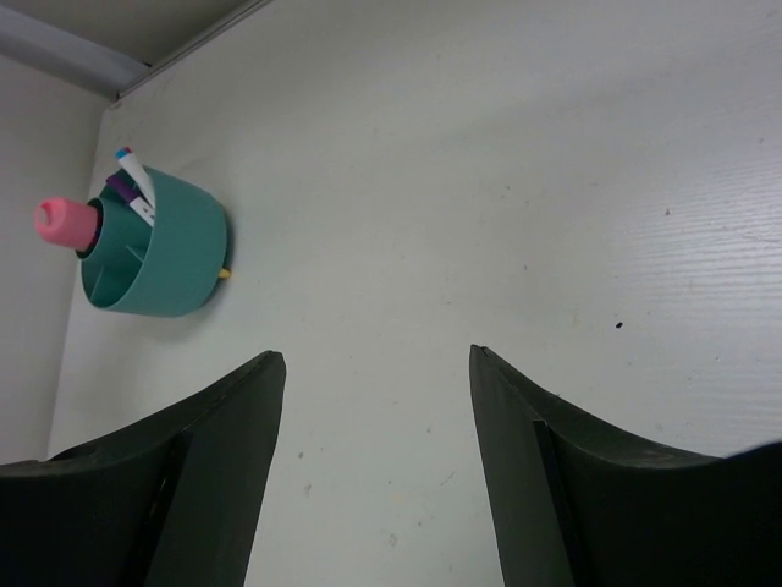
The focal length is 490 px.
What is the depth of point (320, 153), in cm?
45.4
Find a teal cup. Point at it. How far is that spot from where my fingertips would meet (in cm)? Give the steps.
Where the fingertips would meet: pixel (376, 359), depth ≈ 14.9 cm
Teal cup: pixel (159, 269), depth ≈ 43.4 cm
Ahead = object depth − fingertip depth = 43.4 − 14.9 = 28.5 cm
Right of the fingertips ≈ -20.6 cm
Down from the fingertips ≈ -4.4 cm
Total distance = √(ahead² + right² + down²) = √(28.5² + (-20.6)² + (-4.4)²) = 35.4 cm
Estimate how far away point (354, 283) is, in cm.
40.1
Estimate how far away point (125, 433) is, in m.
0.085
